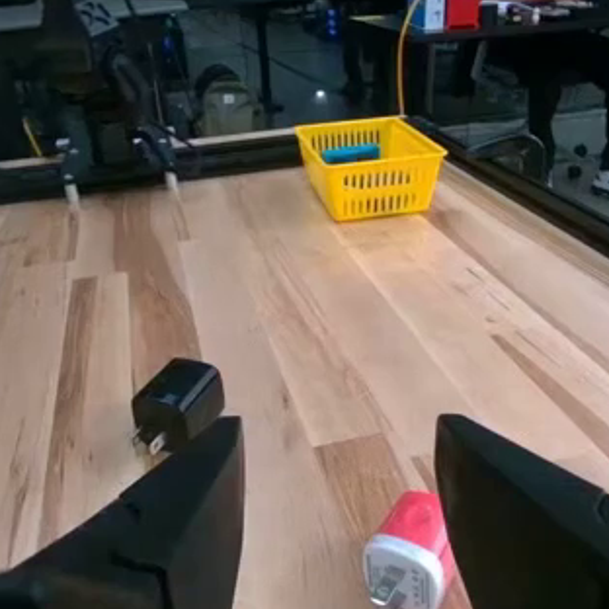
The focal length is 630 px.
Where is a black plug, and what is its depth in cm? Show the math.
Pixel: (176, 405)
Edges: (134, 444), (216, 369)
Size in the image = sqrt((216 - 134)^2 + (444 - 369)^2) = 111 px
True size: about 5.8 cm
Distance from the camera = focal length * true size / size in the image = 630 * 5.8 / 111 = 32.9 cm
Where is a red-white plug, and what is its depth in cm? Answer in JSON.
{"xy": [406, 557], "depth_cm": 22.0}
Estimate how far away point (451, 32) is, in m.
2.735
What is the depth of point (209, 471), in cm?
8.1
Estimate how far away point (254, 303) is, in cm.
46.8
